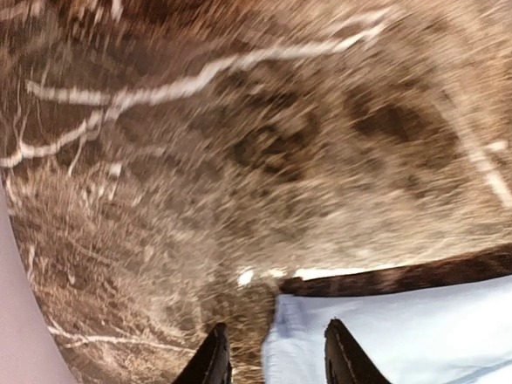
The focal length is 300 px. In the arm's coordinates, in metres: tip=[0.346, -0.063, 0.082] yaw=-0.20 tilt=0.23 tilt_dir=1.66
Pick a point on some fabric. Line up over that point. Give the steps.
Fabric: at (489, 332)
Going straight down, the gripper lands at: (286, 249)
Offset right in the picture ≈ 0.137 m
Offset up in the picture ≈ -0.063 m
Picture right, in the arm's axes = (cos(yaw), sin(yaw)) = (cos(-0.20), sin(-0.20)) = (0.980, -0.199)
Picture up, in the arm's axes = (-sin(yaw), cos(yaw)) = (0.199, 0.980)
Move = offset right · picture right + offset up · picture up = 0.137 · (0.980, -0.199) + (-0.063) · (0.199, 0.980) = (0.122, -0.089) m
Goal = tip + move = (0.346, -0.063) + (0.122, -0.089) = (0.468, -0.152) m
Length of the move = √(0.122² + (-0.089)²) = 0.151 m
Lined up before moving (within 0.02 m)? 0.151 ≥ 0.02, so no
